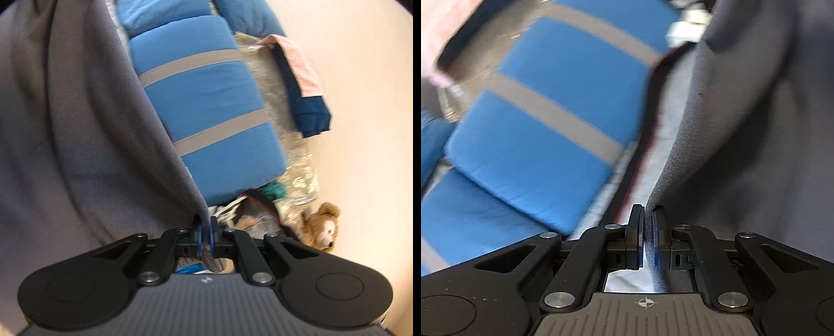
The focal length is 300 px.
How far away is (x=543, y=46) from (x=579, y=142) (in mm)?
223

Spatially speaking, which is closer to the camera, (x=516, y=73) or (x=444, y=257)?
(x=444, y=257)

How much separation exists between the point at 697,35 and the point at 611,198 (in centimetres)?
36.8

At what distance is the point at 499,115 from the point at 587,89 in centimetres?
18.8

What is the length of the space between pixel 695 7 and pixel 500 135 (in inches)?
20.89

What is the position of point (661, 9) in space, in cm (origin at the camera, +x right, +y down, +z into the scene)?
(7.8, -37.8, 62.9)

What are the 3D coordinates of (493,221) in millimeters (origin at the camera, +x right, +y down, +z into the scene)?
(-263, 107, 529)

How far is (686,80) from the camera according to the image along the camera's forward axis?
0.53m

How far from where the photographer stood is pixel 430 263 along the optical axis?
47.3 centimetres

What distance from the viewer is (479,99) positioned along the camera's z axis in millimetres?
564

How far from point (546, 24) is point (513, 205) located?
0.40 m

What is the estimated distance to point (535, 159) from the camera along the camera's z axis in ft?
1.81

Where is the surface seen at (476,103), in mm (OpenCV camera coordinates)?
(-328, -131, 563)

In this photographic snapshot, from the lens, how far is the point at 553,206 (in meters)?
0.56

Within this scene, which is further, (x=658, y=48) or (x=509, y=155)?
(x=658, y=48)

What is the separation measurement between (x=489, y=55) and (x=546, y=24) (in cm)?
17.6

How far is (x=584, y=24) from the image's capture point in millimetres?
588

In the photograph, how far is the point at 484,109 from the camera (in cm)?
55.2

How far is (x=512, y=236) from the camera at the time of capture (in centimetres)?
52.5

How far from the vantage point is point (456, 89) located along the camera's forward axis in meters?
0.61
